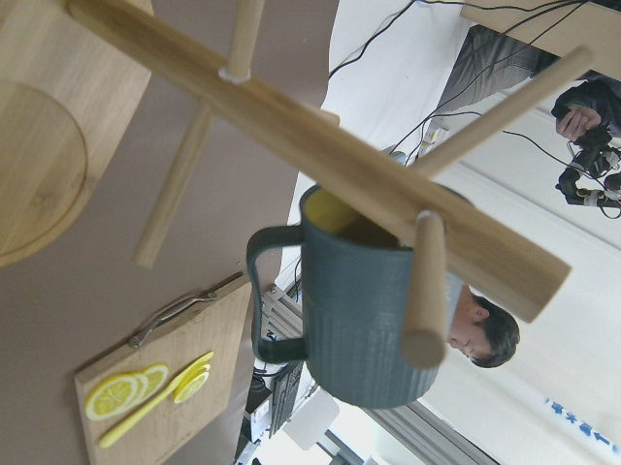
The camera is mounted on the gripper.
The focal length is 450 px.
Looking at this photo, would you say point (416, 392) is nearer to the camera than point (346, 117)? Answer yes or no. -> Yes.
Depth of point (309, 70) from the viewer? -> About 18.7 inches.
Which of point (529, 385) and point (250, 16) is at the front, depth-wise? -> Point (250, 16), I think.
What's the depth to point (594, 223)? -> 83.7 inches from the camera.
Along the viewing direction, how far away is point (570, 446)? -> The camera is 95.6 inches from point (570, 446).
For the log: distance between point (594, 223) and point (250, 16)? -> Straight line: 93.7 inches.
